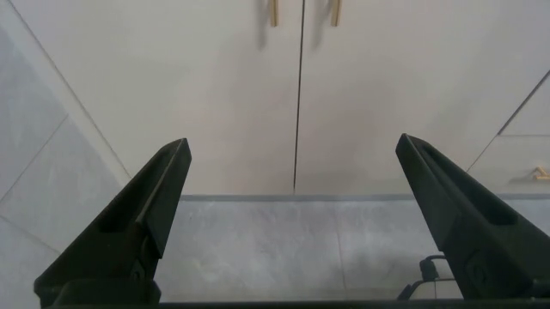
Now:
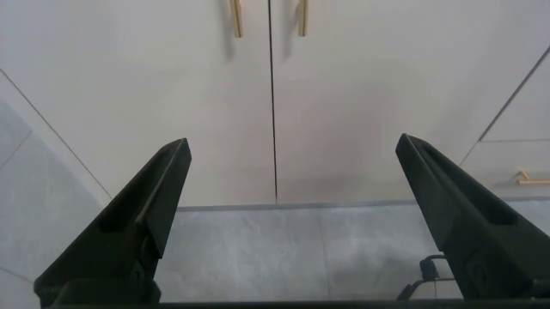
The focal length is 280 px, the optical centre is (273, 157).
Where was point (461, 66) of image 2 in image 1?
[484, 60]
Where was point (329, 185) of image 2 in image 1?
[347, 177]
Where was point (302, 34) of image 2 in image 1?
[335, 24]
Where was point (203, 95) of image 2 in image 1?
[233, 83]
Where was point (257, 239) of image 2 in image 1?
[273, 230]
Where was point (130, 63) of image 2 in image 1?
[166, 50]
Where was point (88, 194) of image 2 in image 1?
[112, 179]
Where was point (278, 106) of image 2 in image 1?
[303, 95]
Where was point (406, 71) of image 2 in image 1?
[430, 64]
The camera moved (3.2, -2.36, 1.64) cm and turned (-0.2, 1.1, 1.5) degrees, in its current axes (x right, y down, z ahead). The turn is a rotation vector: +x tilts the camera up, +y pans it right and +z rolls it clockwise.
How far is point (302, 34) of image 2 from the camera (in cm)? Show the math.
In image 1: (335, 24)
Lens distortion: small
With the camera's turn undone = (335, 24) rotated by (0.2, -1.1, -1.5) degrees = (326, 22)
Shift in x = 326 - 302 = 24 px
Pixels from centre = 326 - 273 = 53 px
Depth = (focal length * move right - pixels from centre * move ahead) / shift = (280 * 3.2 - 53 * 1.64) / 24 = (896 - 86.92) / 24 = 809.08 / 24 = 33.7 cm
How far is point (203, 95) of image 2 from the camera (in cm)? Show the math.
In image 1: (233, 83)
Lens distortion: small
With the camera's turn undone = (233, 83) rotated by (0.2, -1.1, -1.5) degrees = (226, 83)
Shift in x = 226 - 203 = 23 px
Pixels from centre = 226 - 273 = -47 px
Depth = (focal length * move right - pixels from centre * move ahead) / shift = (280 * 3.2 - (-47) * 1.64) / 23 = (896 - (-77.08)) / 23 = 973.08 / 23 = 42.3 cm
